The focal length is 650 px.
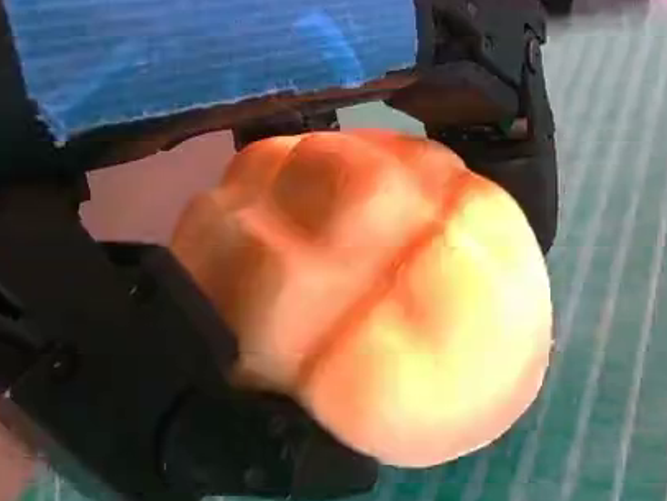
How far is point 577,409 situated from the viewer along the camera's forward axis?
5.63 inches

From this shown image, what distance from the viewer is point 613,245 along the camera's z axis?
0.571 feet

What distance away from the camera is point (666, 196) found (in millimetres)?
180

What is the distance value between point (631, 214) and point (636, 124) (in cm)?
4.8

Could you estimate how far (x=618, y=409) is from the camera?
0.139 m

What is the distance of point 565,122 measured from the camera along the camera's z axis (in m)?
0.228

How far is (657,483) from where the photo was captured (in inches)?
4.88

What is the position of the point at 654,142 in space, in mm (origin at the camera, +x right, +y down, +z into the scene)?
(106, -35, 200)

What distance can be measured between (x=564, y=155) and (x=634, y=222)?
0.045 metres

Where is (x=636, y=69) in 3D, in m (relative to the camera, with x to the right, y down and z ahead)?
(0.118, -0.070, 0.236)

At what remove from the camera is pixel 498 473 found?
5.51 inches

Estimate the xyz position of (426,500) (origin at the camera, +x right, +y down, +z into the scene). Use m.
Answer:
(0.020, 0.054, 0.143)

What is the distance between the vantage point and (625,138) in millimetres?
208

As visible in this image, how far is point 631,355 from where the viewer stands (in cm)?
14.7
